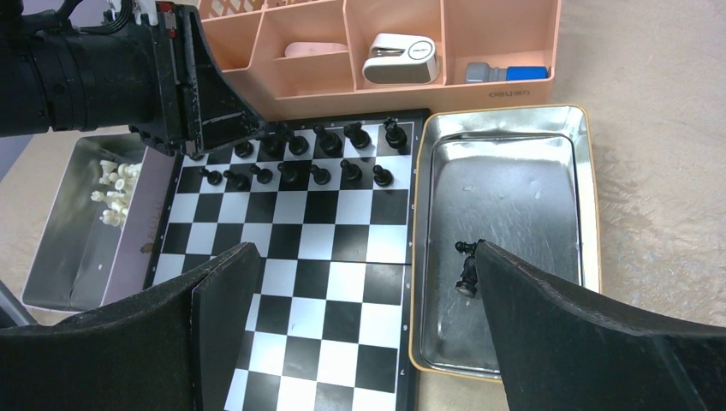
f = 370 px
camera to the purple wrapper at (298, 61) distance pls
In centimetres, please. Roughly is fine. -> This photo doesn't show any purple wrapper.
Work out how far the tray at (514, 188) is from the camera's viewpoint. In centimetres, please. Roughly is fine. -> The tray at (514, 188) sits about 30 cm away.
